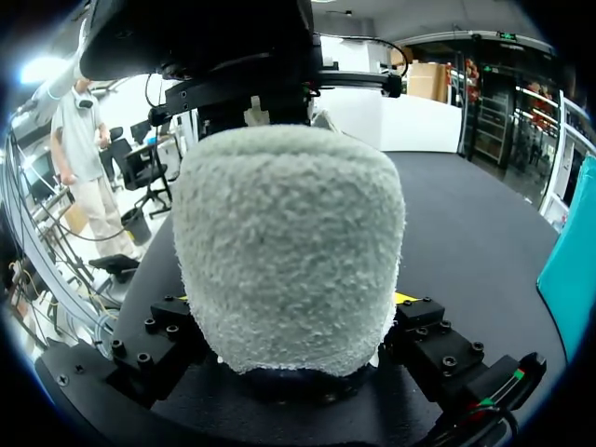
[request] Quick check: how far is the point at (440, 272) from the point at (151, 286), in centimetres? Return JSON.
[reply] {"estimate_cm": 25.7}
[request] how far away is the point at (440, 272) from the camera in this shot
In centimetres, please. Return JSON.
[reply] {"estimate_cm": 13.2}
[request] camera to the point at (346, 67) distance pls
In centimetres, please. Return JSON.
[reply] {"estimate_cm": 352.1}
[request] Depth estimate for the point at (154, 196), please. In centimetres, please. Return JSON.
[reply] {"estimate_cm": 180.0}
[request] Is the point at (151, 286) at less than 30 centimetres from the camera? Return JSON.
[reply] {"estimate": true}
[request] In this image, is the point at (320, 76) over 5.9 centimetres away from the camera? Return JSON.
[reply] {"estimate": true}
